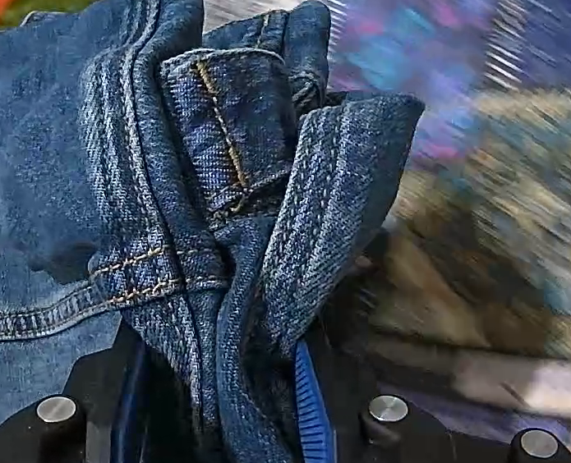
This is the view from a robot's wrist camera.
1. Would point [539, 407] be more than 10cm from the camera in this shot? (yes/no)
Yes.
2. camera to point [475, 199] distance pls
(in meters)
Roughly 0.297m.
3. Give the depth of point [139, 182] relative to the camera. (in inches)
Roughly 3.6in.
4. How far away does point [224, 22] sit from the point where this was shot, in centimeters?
Roughly 52.1cm.
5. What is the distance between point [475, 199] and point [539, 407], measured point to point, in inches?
Roughly 5.1in.
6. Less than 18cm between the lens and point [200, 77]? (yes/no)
Yes.
